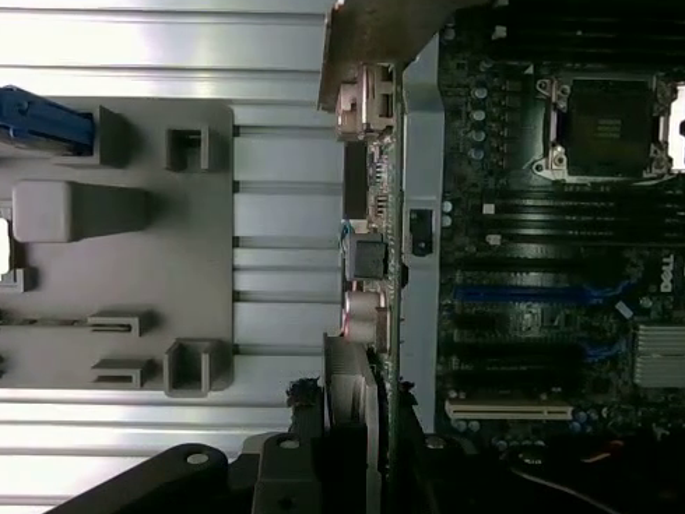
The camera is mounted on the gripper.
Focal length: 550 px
Okay, the gpu seen at (358, 446) versus point (334, 296): which one's closer to the camera? The gpu seen at (358, 446) is nearer the lens.
Okay, point (557, 76) versus point (386, 496): which one's closer to the camera? Point (386, 496) is nearer the lens.
Okay, point (65, 298) versus point (387, 66): which one's closer to the camera? Point (387, 66) is nearer the lens.
Determine the distance from point (557, 76) to the gpu seen at (358, 446). That's roughly 0.335 m.
How much distance separates the camera from point (294, 330)? Roughly 0.406 m.
distance camera point (618, 289) 0.383 m, roughly.
